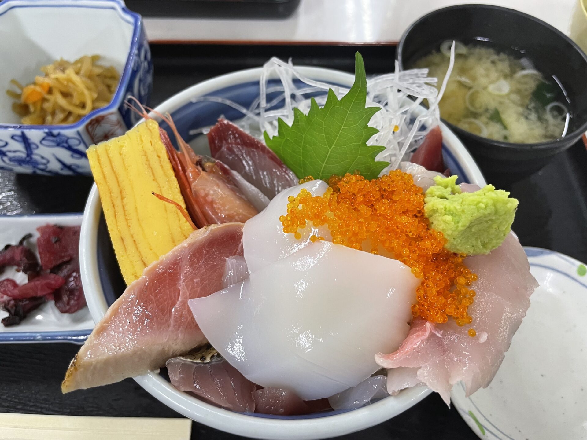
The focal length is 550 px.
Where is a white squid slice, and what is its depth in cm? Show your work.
Pixel: (311, 318)
Endpoints: (207, 337), (413, 298)
Apparent size = sqrt((413 - 207)**2 + (337 - 298)**2) = 210 px
Physical size ~ 6.9 cm
Depth = focal length * physical size / apparent size = 550 * 6.9 / 210 = 18.1 cm
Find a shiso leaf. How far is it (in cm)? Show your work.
Pixel: (331, 135)
Endpoints: (286, 163), (377, 107)
Apparent size = sqrt((377 - 286)**2 + (163 - 107)**2) = 107 px
Physical size ~ 4.3 cm
Depth = focal length * physical size / apparent size = 550 * 4.3 / 107 = 22.1 cm
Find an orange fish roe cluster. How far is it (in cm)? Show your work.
Pixel: (390, 236)
Endpoints: (304, 178), (473, 298)
Apparent size = sqrt((473 - 304)**2 + (298 - 178)**2) = 207 px
Physical size ~ 7.1 cm
Depth = focal length * physical size / apparent size = 550 * 7.1 / 207 = 18.9 cm
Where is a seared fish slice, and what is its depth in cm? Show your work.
Pixel: (156, 311)
Endpoints: (66, 392), (241, 225)
Apparent size = sqrt((241 - 66)**2 + (392 - 225)**2) = 242 px
Physical size ~ 8.5 cm
Depth = focal length * physical size / apparent size = 550 * 8.5 / 242 = 19.3 cm
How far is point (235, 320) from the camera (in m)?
0.189
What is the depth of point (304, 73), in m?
0.256
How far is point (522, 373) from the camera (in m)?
0.251
